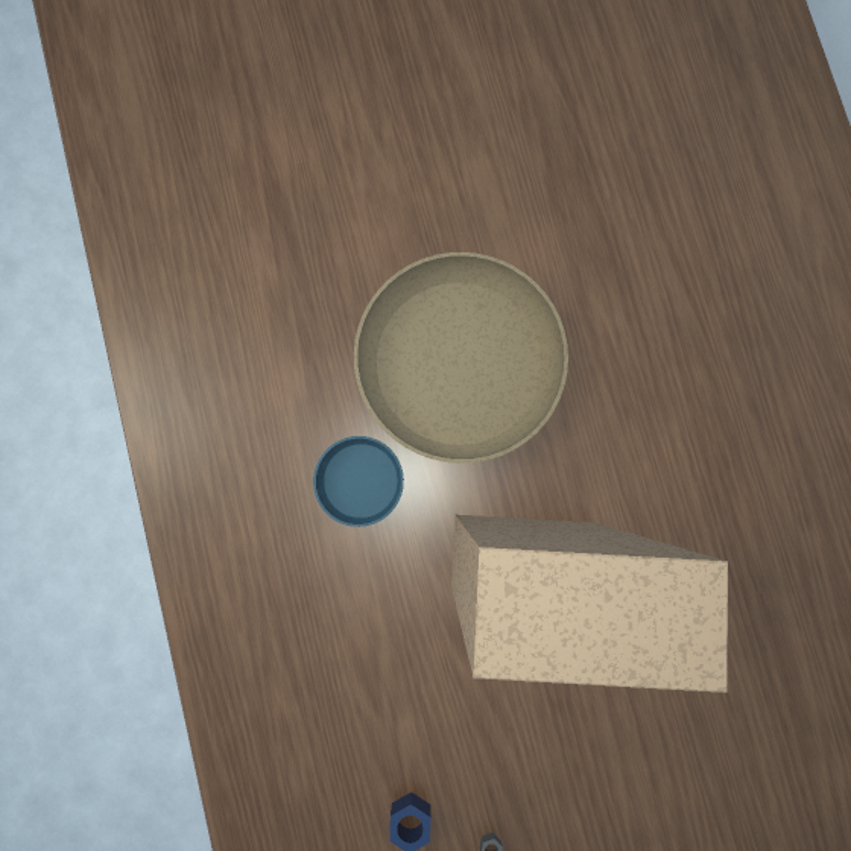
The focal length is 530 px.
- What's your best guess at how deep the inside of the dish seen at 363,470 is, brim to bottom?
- 0.012 m
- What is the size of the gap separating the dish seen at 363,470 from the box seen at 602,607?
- 0.039 m
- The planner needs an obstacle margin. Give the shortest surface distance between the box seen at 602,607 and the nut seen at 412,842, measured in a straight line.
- 0.135 m
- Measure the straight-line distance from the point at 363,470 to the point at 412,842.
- 0.237 m
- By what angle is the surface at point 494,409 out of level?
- 0 degrees
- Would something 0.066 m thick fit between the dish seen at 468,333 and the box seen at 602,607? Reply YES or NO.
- NO
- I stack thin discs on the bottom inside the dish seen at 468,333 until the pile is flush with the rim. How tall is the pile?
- 0.023 m
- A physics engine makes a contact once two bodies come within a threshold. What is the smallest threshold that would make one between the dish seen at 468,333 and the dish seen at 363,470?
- 0.007 m
